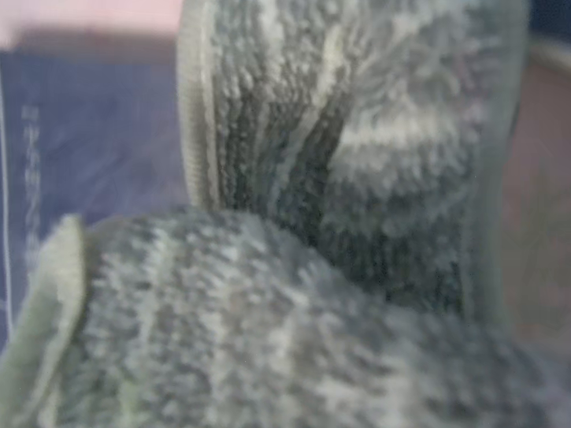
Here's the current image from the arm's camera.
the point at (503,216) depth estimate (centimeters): 9
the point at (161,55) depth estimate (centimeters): 10
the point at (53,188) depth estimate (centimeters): 12
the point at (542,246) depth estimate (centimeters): 8
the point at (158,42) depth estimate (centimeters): 10
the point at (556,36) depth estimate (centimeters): 8
